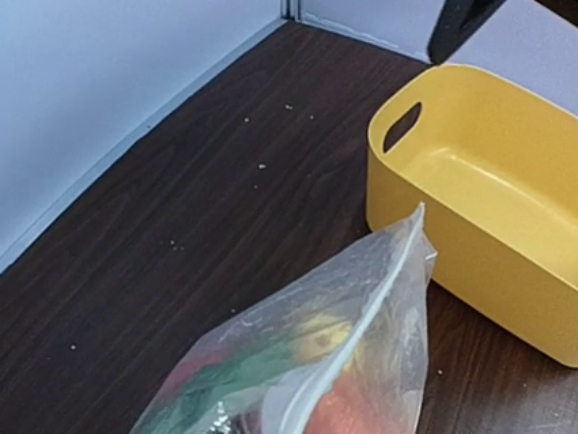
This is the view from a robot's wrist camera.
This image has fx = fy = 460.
The depth of pixel <575, 144> is 421 mm.
Pixel <516, 135> has a depth from the camera of 467 mm.
In this image, the depth of pixel <19, 114> is roughly 412 mm.
From the lens, pixel <480, 246> is about 330 mm away.
Between pixel <484, 313> and pixel <461, 79>, the one closer to the camera is pixel <484, 313>.
